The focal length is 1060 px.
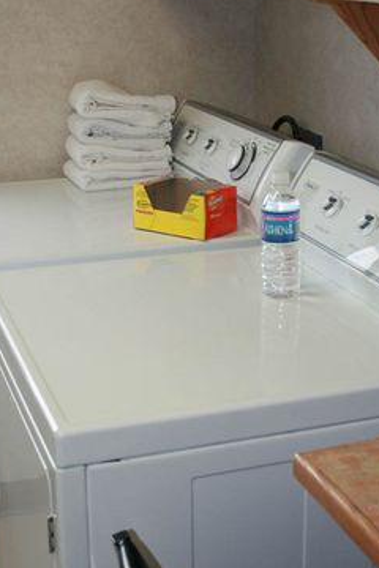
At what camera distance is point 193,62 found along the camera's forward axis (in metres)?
2.97

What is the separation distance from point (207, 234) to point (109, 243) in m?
0.21

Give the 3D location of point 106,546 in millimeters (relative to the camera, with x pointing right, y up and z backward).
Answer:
(-113, -358, -1459)

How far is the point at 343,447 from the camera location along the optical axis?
1.25 meters

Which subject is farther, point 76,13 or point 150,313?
point 76,13

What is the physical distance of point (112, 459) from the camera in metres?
1.42

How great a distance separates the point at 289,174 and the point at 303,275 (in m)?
0.29

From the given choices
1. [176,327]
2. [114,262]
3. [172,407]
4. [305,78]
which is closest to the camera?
[172,407]

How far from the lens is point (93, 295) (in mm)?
1918

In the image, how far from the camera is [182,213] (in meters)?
2.24

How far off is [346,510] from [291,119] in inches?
66.7

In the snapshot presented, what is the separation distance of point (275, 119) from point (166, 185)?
0.62 m

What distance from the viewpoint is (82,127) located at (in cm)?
268

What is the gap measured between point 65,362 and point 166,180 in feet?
2.87

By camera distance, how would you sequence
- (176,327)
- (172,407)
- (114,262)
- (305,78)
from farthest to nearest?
(305,78) > (114,262) > (176,327) > (172,407)

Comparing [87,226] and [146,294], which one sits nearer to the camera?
[146,294]

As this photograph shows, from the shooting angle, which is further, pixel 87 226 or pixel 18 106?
pixel 18 106

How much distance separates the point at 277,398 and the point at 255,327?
11.4 inches

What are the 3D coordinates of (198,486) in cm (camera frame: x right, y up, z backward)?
(1, -28, -147)

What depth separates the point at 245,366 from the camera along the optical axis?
1.60m

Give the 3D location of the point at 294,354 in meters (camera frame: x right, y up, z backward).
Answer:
(0.16, -0.11, -1.64)

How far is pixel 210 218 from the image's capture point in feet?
7.25

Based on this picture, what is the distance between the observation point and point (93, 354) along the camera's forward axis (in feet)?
5.44
